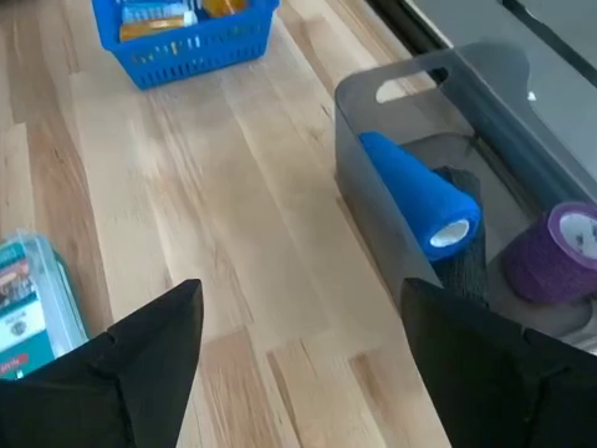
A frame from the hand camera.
### If this image were projected onto a see-through screen, is the blue roll at pixel (416, 196) on the left or right for viewers behind the screen?
left

### Suppose the purple roll at pixel (569, 253) leans over sideways onto the blue roll at pixel (416, 196). Which side of the purple roll at pixel (569, 253) should be propped, left or right, camera's view?
left

